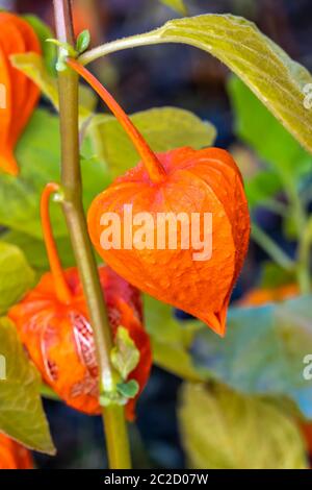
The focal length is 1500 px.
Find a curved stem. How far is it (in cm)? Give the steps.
Position in the image: (125, 123)
Opposite edges: (71, 58), (162, 179)
Span in the image = √((162 - 71)² + (179 - 58)²) = 151 px
Real span ≈ 4.0 cm
Depth = focal length · real span / span in the image = 1500 · 4.0 / 151 = 39.7 cm
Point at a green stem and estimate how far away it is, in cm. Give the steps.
Position in the image: (121, 46)
Opposite edges: (78, 58), (173, 41)
Span in the image = √((173 - 78)² + (58 - 41)²) = 97 px
Real span ≈ 2.6 cm
Depth = focal length · real span / span in the image = 1500 · 2.6 / 97 = 40.2 cm
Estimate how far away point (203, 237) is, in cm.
39.5
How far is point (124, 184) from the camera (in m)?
0.406
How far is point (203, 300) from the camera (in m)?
0.407
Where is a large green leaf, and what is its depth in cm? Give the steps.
Position in the image: (236, 432)
Opposite edges: (179, 412), (305, 455)
Span in the image = √((305 - 179)² + (455 - 412)²) = 133 px
Real span ≈ 5.8 cm
Depth = focal length · real span / span in the image = 1500 · 5.8 / 133 = 65.4 cm
